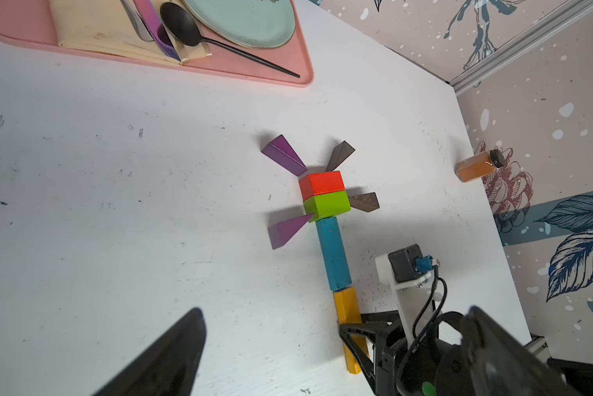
Looking at the image, how far left or right of the fingertips is the blue bar, in mm? Positive means right. -> -3
L/R offset to the pink tray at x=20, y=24 from the tips, in mm? Use signs: + is right. -> -300
depth from camera for the blue bar
Measure in mm. -> 373
How far back from the lens is the pink tray, in mm? -> 253
